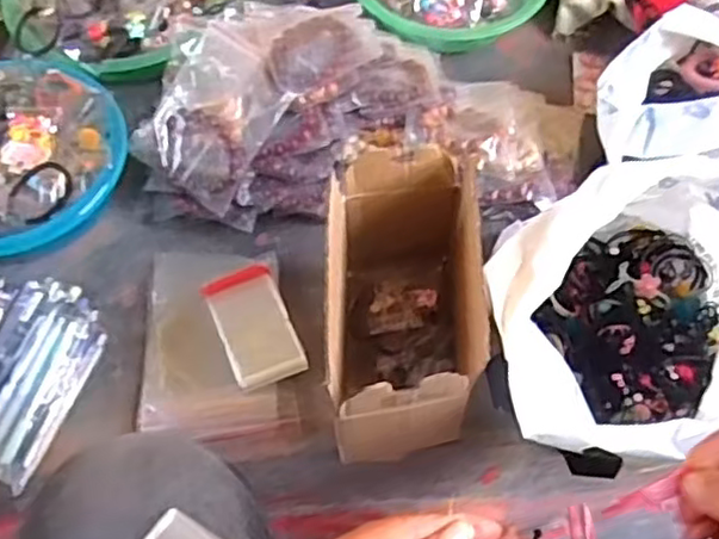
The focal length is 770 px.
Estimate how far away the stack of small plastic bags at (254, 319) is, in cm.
72.8
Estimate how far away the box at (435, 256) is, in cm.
65.5
